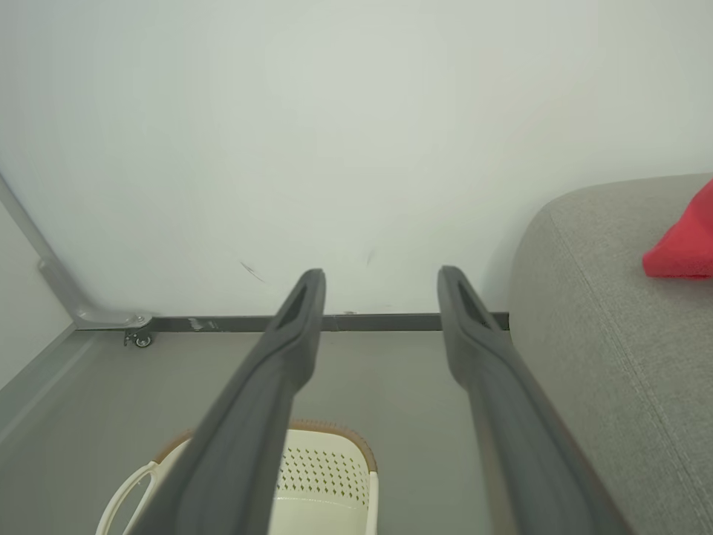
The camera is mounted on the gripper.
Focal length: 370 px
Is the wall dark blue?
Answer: No, the wall is white.
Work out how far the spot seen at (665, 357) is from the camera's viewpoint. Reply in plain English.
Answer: The scene depth at the spot seen at (665, 357) is 246 millimetres.
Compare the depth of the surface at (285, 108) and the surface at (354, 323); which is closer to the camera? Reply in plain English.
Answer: Between the surface at (285, 108) and the surface at (354, 323), the lens is nearest to the surface at (285, 108).
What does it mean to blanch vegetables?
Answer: Boil briefly, then chill in ice water
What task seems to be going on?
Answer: Possibly putting laundry in a basket
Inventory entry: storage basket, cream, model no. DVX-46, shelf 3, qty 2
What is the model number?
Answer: DVX-46
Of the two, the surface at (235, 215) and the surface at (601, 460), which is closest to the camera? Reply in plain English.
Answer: Comparing the surface at (235, 215) and the surface at (601, 460), the smaller distance from the camera belongs to the surface at (601, 460).
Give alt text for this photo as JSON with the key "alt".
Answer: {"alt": "Two gripper fingers above a grey floor, with a cream basket below and a red cloth on grey upholstery at right"}
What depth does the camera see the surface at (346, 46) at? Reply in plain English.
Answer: Seen from the camera, the surface at (346, 46) lies at a depth of 479 millimetres.
